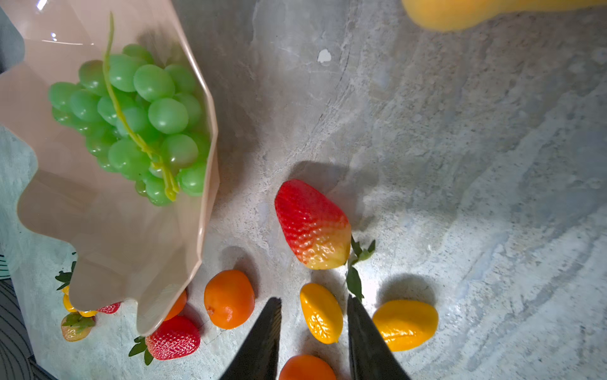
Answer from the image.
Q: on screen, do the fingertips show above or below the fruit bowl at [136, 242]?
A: Below.
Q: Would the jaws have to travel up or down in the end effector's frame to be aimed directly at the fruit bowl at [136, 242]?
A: Down.
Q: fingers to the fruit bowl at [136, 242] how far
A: About 19.1 cm.
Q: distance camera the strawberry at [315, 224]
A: About 12.0 cm.
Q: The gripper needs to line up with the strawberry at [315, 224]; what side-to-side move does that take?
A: Right: 0.3 cm.
